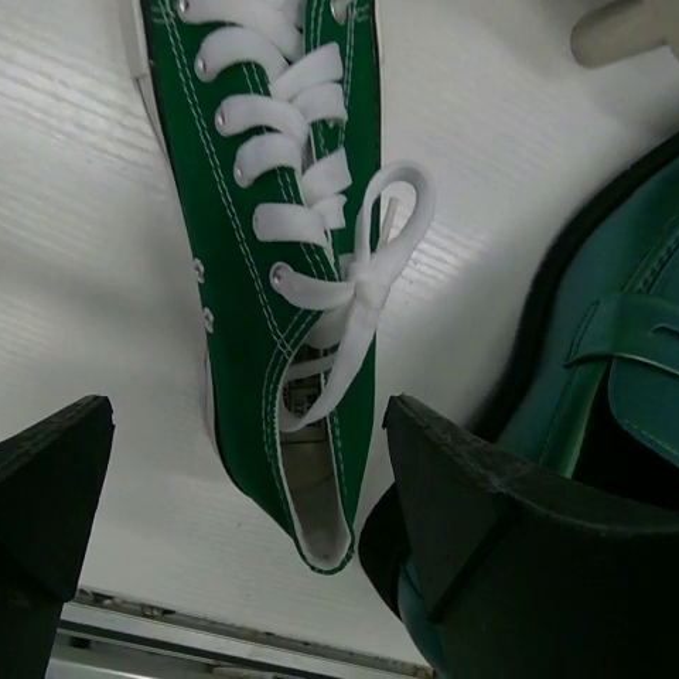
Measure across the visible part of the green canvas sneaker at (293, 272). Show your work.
True size ≈ 7.4 cm
Endpoints: (199, 293), (415, 246)
Apparent size = √((415 - 199)² + (293 - 246)²) = 221 px
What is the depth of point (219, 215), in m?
0.18
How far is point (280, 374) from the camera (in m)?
0.18
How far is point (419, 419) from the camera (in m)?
0.12
